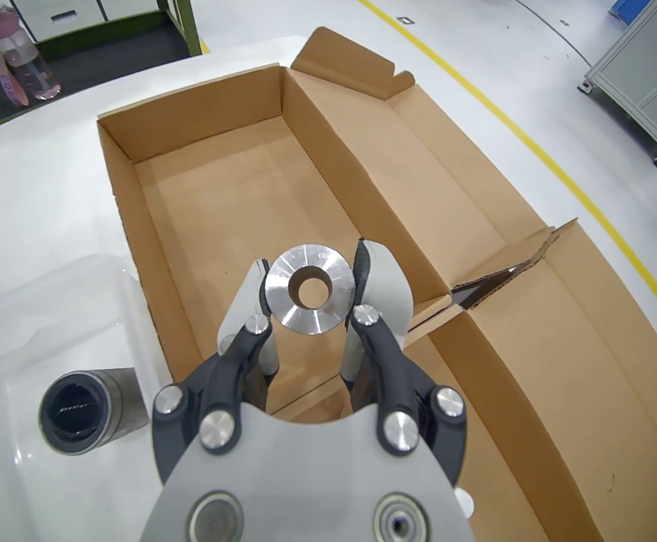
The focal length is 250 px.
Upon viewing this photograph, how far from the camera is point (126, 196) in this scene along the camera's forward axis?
0.753ft

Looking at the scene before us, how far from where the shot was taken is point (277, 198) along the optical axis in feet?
0.956

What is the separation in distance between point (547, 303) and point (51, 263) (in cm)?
53.7

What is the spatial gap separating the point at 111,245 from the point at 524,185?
163.6 cm

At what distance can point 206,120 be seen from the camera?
11.65 inches

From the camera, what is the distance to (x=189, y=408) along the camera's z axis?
6.8cm

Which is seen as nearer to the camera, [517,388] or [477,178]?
[517,388]

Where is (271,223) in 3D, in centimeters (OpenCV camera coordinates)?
(-5.3, -4.3, 27.9)

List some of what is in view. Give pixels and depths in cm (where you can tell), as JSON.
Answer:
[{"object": "ring", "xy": [312, 296]}, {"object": "box", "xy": [221, 175], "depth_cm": 29.7}]

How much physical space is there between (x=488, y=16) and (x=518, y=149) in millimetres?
1989

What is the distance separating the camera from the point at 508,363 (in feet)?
0.589

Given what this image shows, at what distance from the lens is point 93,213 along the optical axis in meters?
0.274

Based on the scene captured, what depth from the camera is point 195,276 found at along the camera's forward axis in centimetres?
25.1

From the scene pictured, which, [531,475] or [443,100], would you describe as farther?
[443,100]

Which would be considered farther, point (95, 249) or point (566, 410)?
point (95, 249)

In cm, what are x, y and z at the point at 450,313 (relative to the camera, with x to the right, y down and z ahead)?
(10.4, 4.1, 18.8)

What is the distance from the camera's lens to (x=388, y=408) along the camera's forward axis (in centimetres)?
6.1

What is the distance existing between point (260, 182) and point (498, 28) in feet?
10.409
